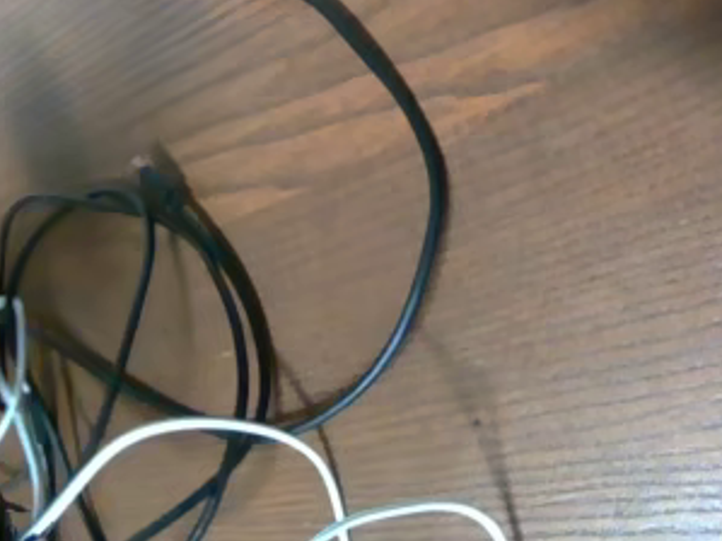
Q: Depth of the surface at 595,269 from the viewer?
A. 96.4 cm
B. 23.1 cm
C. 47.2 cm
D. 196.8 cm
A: B
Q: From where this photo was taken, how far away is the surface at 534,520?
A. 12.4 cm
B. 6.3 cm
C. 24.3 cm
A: C
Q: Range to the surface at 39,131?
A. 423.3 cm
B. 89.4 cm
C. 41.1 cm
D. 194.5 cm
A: C
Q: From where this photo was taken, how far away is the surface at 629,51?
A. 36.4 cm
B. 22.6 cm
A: B
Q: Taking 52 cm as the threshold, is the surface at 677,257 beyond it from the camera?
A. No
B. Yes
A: A
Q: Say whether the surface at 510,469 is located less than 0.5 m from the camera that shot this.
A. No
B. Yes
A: B
